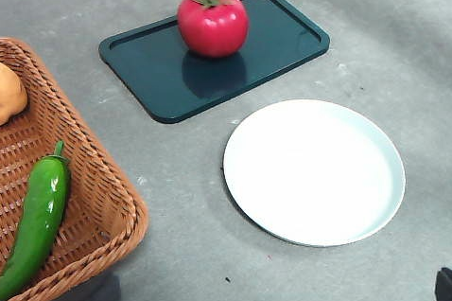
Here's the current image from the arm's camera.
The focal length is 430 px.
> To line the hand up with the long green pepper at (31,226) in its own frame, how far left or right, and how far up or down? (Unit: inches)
Left 7.9 inches; down 3.4 inches
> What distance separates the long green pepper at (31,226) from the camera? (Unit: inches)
13.7 inches
